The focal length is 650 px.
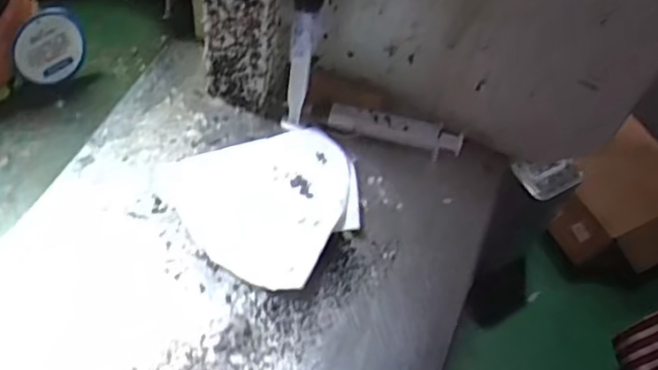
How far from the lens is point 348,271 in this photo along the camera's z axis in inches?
14.00

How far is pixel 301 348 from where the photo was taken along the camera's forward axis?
329 millimetres

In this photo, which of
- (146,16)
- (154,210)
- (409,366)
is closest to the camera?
(409,366)

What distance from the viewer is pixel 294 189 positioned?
378mm

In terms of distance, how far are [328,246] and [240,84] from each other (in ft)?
0.385

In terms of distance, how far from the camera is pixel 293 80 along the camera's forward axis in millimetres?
380

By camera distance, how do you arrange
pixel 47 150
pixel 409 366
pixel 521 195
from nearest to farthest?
1. pixel 409 366
2. pixel 47 150
3. pixel 521 195

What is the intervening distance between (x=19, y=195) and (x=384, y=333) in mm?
234

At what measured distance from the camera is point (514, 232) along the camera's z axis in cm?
121.4

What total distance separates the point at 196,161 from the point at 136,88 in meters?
0.070

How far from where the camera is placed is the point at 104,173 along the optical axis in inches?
14.93

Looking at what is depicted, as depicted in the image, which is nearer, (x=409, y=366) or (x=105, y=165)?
(x=409, y=366)

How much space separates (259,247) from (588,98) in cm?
19.8

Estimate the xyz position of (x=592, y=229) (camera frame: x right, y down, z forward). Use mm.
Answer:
(500, 85, 1236)

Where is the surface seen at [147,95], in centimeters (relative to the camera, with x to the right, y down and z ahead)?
(-11.5, -5.7, 41.1)

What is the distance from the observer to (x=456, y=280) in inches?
14.20

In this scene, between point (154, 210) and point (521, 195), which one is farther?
point (521, 195)

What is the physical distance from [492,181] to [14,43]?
304 millimetres

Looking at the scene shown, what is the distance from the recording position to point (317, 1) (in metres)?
0.344

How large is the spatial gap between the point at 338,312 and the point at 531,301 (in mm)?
1021

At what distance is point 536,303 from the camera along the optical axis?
1.272 meters

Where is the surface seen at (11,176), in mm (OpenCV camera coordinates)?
(-195, -5, 400)
